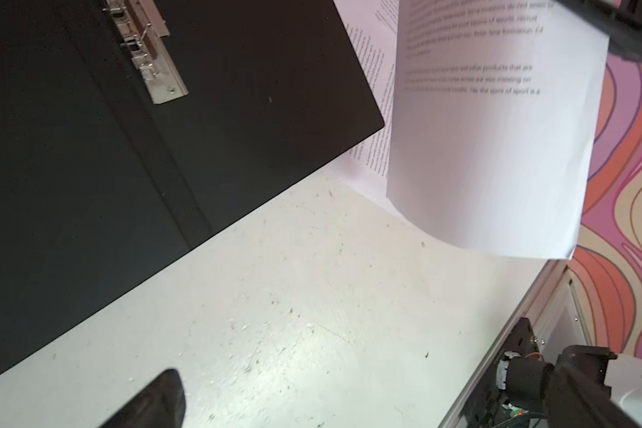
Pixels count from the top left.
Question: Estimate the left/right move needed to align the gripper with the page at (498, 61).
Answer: Right by 8.4 centimetres

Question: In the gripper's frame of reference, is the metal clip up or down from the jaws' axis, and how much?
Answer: Up by 7.5 centimetres

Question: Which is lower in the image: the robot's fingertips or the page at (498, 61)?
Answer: The robot's fingertips

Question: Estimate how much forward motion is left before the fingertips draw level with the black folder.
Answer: 14.2 centimetres

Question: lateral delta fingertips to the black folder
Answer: Left by 20.5 centimetres

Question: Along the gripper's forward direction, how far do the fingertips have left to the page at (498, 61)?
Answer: 16.3 centimetres

